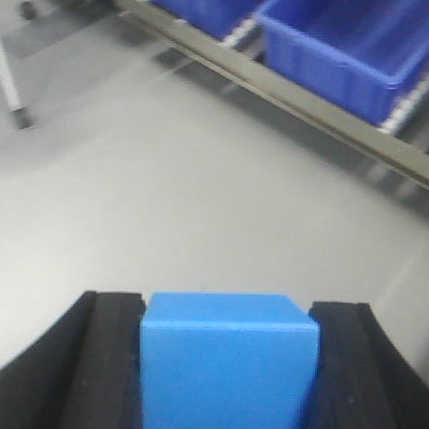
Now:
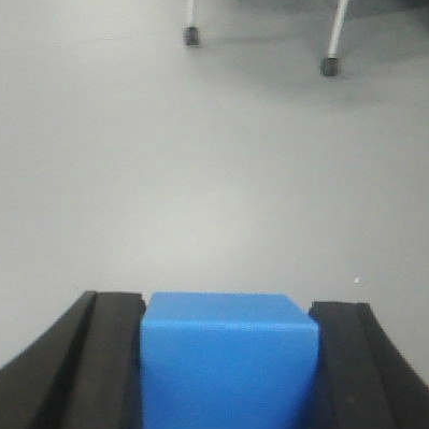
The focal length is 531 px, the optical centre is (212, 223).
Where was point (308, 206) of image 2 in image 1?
[295, 208]
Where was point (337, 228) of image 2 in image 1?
[324, 229]
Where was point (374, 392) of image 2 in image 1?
on the gripper
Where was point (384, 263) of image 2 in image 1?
[372, 264]
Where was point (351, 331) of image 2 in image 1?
on the gripper
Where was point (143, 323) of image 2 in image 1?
moved
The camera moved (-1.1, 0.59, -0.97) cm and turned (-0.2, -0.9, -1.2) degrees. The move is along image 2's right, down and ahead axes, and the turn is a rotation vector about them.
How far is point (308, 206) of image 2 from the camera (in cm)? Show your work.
Same point in image 1: (295, 208)
Lens distortion: small
Without the rotation = (295, 208) rotated by (0.2, 0.9, 1.2) degrees = (304, 208)
Shift in x = 304 - 308 = -4 px, too small to triangulate
Depth ≈ 136.9 cm
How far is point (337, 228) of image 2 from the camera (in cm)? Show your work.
Same point in image 1: (324, 229)
Lens distortion: small
Without the rotation = (324, 229) rotated by (0.2, 0.9, 1.2) degrees = (333, 230)
Shift in x = 333 - 337 = -4 px, too small to triangulate
Depth ≈ 133.5 cm
